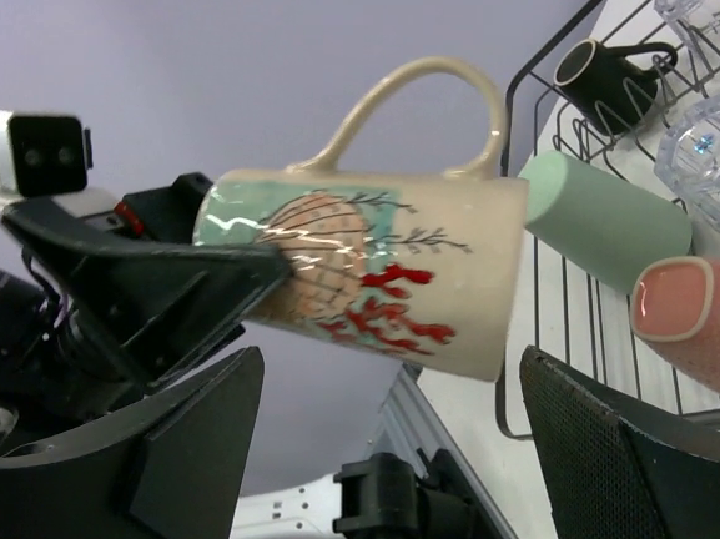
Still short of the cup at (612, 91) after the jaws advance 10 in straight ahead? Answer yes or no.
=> yes
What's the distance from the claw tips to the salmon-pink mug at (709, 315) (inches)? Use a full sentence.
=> Measured at the fingertips, my distance to the salmon-pink mug at (709, 315) is 7.3 in.
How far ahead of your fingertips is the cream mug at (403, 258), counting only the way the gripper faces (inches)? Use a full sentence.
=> The axial distance from the jaws to the cream mug at (403, 258) is 1.8 in.
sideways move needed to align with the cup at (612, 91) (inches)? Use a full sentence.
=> The left/right displacement of the cup at (612, 91) relative to the tool tip is 8.1 in to the right.
